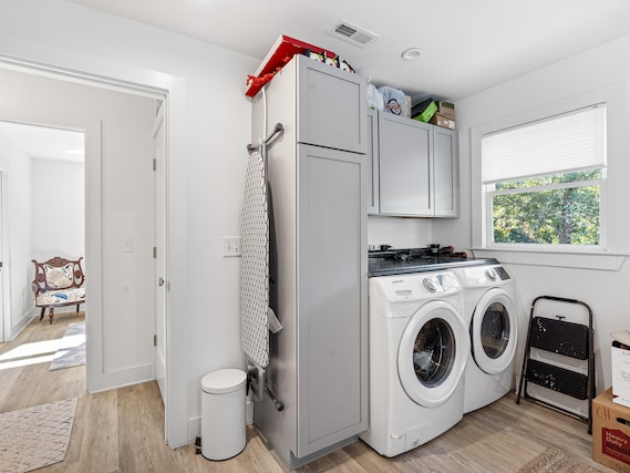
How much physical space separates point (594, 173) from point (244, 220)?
92.5 inches

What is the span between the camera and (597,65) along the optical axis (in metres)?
2.15

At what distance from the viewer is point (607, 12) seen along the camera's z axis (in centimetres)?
180

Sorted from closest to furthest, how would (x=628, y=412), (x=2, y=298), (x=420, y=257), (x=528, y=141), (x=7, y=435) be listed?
1. (x=628, y=412)
2. (x=7, y=435)
3. (x=528, y=141)
4. (x=420, y=257)
5. (x=2, y=298)

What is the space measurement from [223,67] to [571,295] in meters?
2.78

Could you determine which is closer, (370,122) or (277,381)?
(277,381)

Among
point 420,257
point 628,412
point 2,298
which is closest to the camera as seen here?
point 628,412

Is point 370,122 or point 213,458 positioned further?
point 370,122

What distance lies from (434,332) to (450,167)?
1.54 meters

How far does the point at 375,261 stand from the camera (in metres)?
2.61

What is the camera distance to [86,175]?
261cm

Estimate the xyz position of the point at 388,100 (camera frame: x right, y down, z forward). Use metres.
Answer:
(0.57, -1.06, 2.61)

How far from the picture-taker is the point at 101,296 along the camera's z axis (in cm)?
263

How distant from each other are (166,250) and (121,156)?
1.31 meters

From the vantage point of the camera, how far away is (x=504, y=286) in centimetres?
242

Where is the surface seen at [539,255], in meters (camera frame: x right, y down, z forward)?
(1.66, 0.14, 2.46)

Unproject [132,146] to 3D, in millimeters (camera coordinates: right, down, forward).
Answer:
(-1512, -743, 2778)

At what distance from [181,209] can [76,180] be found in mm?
4645

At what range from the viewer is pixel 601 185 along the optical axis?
2.19 metres

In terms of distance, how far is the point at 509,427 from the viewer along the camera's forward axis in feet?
6.87

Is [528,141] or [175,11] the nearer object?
[175,11]

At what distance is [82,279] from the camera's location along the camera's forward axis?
5086 millimetres

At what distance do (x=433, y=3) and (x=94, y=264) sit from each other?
287cm
